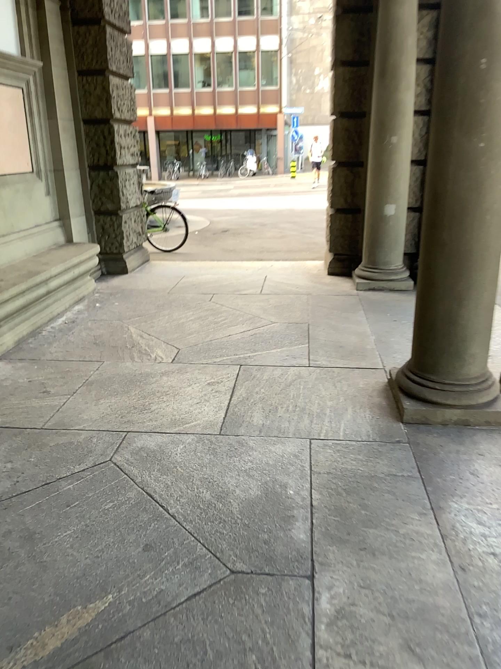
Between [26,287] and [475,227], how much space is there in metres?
3.39

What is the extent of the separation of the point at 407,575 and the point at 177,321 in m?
3.24

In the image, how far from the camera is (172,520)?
230cm

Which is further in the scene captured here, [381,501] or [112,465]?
[112,465]

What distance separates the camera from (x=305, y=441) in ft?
9.51

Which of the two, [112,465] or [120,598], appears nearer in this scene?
[120,598]

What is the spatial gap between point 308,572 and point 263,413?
4.18 feet

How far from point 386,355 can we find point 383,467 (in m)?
1.49

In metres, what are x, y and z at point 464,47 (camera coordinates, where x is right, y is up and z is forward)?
(1.02, 1.33, 2.63)

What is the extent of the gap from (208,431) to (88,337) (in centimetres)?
191

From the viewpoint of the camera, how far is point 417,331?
3.16 metres

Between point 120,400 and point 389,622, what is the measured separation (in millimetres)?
2091

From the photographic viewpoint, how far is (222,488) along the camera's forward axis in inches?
98.8

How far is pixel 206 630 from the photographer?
5.83 feet

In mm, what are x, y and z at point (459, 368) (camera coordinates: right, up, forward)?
(1140, -224, 3020)

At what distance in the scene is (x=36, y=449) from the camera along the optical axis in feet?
9.34

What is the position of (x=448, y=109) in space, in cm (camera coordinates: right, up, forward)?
(98, 107, 273)

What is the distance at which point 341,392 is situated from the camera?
346cm

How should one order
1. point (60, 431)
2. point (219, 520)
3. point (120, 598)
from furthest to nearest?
point (60, 431), point (219, 520), point (120, 598)

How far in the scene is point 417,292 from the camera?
3.12 m

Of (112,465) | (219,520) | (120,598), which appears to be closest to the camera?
(120,598)

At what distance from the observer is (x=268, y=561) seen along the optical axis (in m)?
2.06
